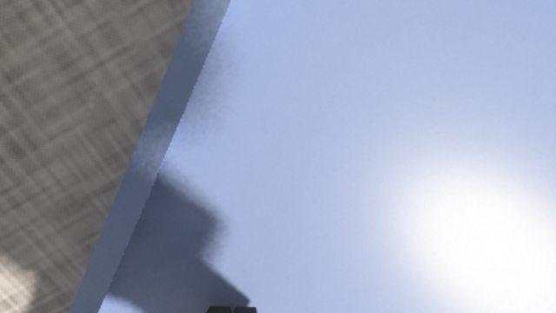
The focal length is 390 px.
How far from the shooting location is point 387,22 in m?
0.09

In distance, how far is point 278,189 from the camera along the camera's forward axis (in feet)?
0.33

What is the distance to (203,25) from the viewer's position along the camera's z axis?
79 mm

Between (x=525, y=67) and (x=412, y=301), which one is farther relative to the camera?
(x=412, y=301)

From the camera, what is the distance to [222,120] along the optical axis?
9.3 cm

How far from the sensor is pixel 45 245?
10.2 cm

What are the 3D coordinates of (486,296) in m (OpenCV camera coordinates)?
(0.064, 0.043, 0.121)

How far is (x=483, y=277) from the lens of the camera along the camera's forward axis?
118 millimetres

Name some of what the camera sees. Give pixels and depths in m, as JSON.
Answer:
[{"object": "tray", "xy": [342, 163], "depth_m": 0.100}]

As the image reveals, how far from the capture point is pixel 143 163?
0.09 meters

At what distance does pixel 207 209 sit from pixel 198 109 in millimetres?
26

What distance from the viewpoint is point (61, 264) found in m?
0.10

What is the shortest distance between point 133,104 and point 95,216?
1.23 inches

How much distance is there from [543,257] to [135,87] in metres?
0.12

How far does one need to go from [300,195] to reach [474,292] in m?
0.07

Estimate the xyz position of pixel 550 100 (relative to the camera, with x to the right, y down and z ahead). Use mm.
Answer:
(70, -14, 101)
